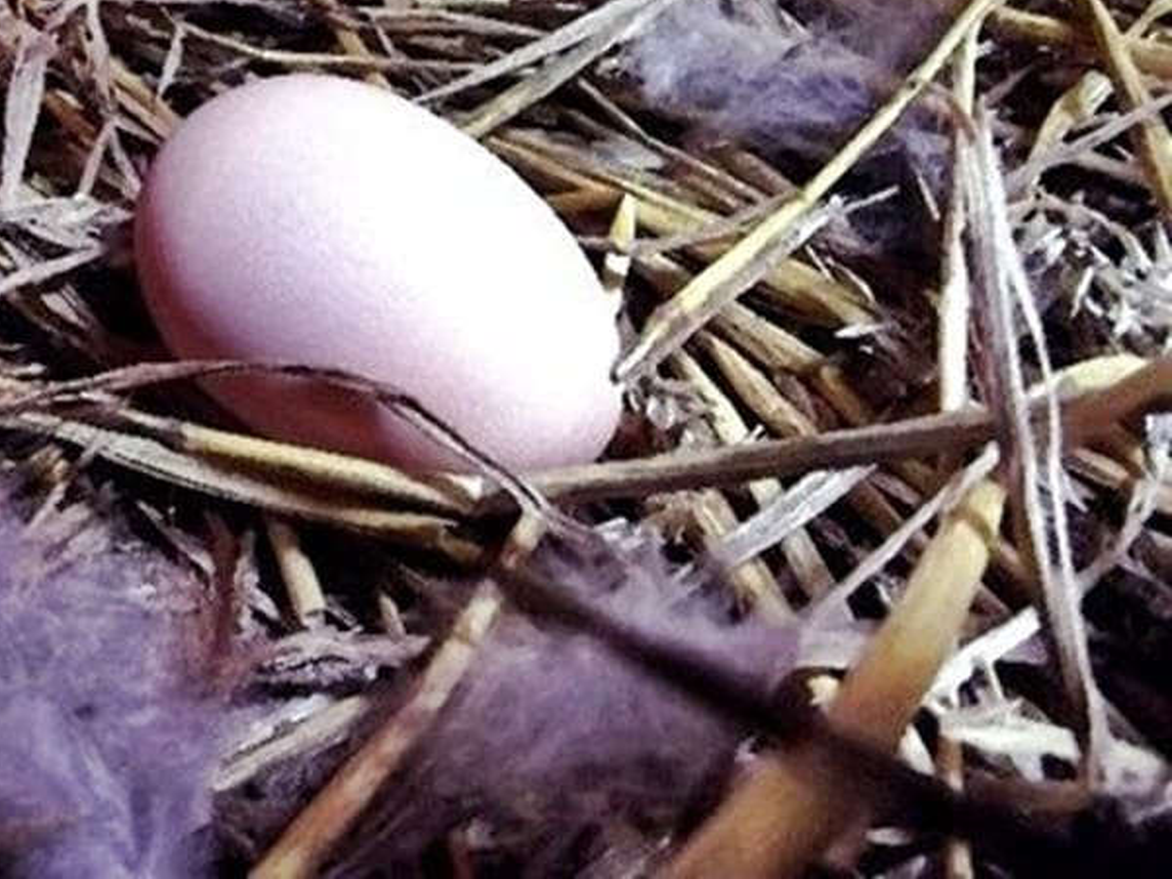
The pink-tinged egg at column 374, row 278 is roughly 3.7 cm across.
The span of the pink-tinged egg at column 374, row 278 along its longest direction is 5.6 cm.
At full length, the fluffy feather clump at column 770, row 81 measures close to 3.9 cm.
